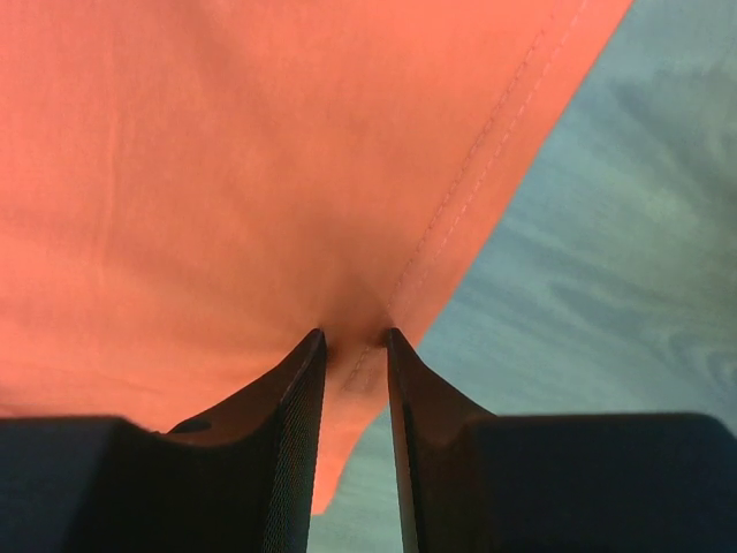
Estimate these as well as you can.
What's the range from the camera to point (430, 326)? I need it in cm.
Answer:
~15.4 cm
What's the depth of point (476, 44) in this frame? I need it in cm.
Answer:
~11.1 cm
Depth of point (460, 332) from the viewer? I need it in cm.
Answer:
~15.7 cm
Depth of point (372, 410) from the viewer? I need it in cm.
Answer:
~16.9 cm
